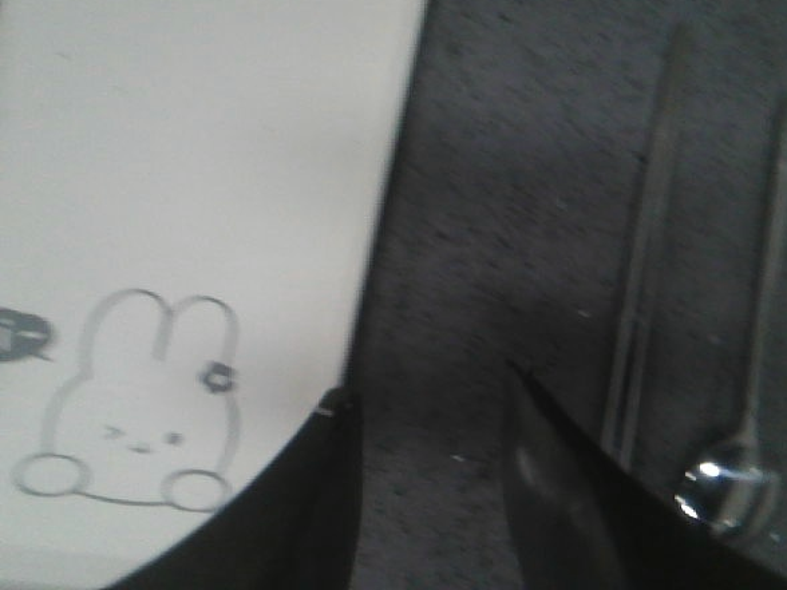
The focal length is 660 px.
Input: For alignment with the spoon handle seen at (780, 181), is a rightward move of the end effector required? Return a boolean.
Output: true
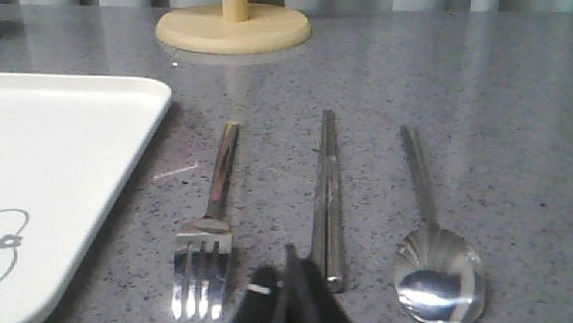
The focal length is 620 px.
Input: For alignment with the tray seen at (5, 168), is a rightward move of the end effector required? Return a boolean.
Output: false
